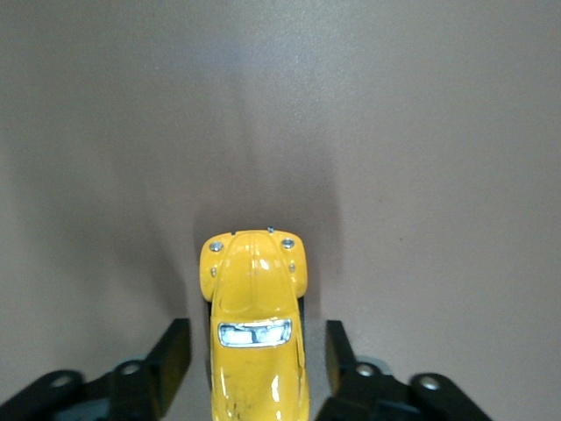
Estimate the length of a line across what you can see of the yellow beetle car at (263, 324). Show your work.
True size ≈ 3.8 cm
Endpoints: (209, 325), (300, 324)
Size in pixels = √((300 - 209)² + (325 - 324)²) = 91 px
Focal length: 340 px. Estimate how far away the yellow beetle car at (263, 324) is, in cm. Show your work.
Depth = focal length · true size / size in pixels = 340 · 3.8 / 91 = 14.2 cm
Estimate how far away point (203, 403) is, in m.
0.173
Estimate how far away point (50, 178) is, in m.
0.154
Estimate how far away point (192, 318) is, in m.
0.168
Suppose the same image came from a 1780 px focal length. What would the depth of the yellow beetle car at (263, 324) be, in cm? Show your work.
Depth = focal length · true size / size in pixels = 1780 · 3.8 / 91 = 74.3 cm
